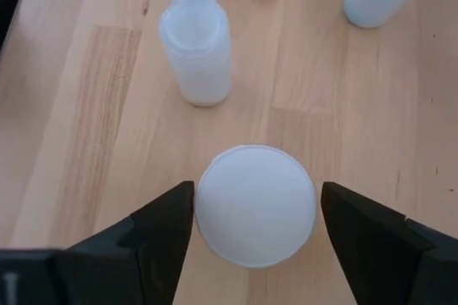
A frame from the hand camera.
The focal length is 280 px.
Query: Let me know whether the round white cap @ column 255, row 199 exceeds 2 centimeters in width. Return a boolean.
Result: true
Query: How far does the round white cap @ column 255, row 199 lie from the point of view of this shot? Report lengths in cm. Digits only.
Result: 9.9
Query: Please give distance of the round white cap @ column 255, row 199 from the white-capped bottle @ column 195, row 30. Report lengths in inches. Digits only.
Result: 2.9
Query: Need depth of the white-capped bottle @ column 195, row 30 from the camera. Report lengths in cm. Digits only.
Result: 11.6
